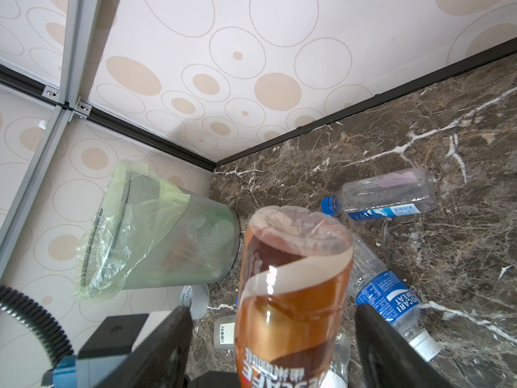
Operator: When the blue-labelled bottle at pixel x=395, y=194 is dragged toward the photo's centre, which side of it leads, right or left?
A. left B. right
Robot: A
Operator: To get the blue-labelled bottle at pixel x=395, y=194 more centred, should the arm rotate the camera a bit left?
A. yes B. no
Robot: B
